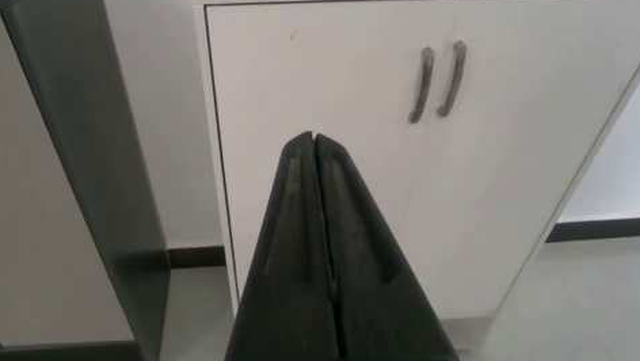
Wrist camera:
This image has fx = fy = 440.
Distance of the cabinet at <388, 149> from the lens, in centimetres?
Approx. 53.9 cm.
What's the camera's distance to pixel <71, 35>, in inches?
Approx. 19.8 in.
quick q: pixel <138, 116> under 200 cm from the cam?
Yep.
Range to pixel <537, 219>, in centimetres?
Approx. 68.8 cm.
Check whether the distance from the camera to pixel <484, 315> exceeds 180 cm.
Nope.
